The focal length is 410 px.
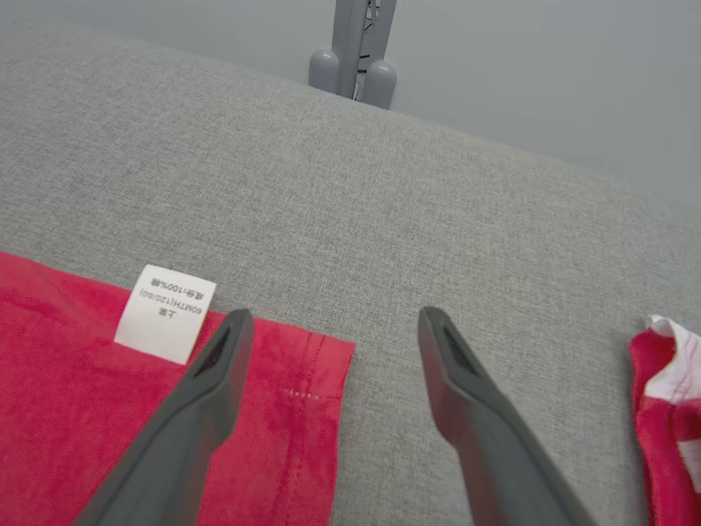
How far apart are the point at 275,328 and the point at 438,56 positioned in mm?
460

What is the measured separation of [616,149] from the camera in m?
0.521

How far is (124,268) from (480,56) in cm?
47.0

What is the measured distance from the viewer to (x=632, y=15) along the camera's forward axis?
417mm

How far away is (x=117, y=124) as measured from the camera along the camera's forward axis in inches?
8.55

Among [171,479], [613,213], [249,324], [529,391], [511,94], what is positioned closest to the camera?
[171,479]

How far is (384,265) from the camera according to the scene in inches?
7.49

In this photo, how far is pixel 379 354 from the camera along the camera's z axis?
16.3cm

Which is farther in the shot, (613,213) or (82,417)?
(613,213)

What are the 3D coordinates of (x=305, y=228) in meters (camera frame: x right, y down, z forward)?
(-0.022, -0.016, 0.195)

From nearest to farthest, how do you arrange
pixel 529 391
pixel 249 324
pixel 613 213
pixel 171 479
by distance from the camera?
pixel 171 479 → pixel 249 324 → pixel 529 391 → pixel 613 213

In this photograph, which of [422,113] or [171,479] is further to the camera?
[422,113]

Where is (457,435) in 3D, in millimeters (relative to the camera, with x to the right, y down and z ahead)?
(20, 33, 78)

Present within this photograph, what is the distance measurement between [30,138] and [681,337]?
31.1cm

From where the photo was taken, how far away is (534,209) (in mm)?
237

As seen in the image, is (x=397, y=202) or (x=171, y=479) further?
(x=397, y=202)

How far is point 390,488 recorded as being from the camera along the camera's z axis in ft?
0.446

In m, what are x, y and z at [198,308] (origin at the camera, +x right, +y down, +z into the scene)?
(-0.055, 0.016, 0.145)

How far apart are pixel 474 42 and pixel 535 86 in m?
0.088

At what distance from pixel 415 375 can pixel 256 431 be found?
2.52 inches

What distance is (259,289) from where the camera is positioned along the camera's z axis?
0.560 feet

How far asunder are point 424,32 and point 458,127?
0.127m

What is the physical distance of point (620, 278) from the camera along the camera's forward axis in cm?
21.5
